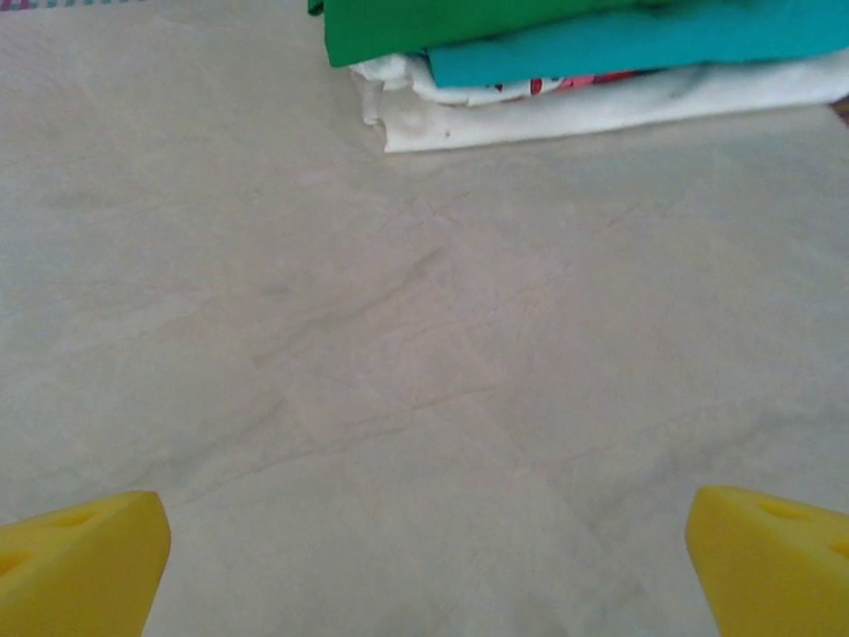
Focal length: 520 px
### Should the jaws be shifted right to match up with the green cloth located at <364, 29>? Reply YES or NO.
NO

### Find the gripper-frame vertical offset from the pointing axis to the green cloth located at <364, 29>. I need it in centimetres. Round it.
up 9 centimetres

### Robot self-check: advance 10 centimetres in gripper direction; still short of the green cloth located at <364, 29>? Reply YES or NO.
YES

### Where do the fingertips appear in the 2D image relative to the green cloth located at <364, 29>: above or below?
below

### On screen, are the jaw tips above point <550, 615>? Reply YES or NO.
YES

